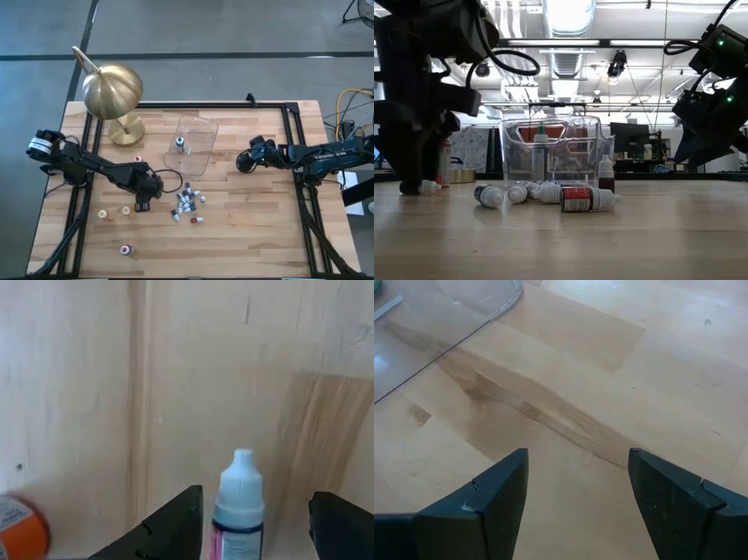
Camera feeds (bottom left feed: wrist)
How much left-right adjustment before the fingers are lined up with the white-capped bottle at (x=237, y=525) (millimeters)? Format: JSON Use signs: + is left. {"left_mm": 8}
